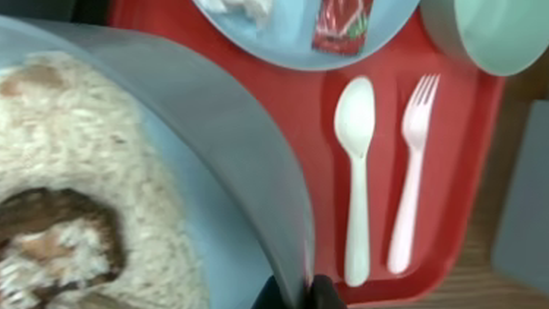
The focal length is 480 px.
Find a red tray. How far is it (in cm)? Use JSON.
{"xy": [297, 94], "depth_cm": 30.3}
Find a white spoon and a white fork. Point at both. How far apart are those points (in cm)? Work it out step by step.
White spoon: pixel (356, 101), depth ≈ 31.5 cm
White fork: pixel (415, 128), depth ≈ 35.1 cm
Gap across the image ≈ 5.0 cm
Depth gap = 35.1 - 31.5 = 3.6 cm
Straight-line distance = sqrt(gap across the image^2 + depth gap^2) = sqrt(5.0^2 + 3.6^2) = 6.2 cm
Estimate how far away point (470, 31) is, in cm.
36.3
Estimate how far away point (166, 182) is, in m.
0.111
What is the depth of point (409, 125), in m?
0.348
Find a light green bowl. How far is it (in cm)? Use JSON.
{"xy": [494, 3], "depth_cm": 36.9}
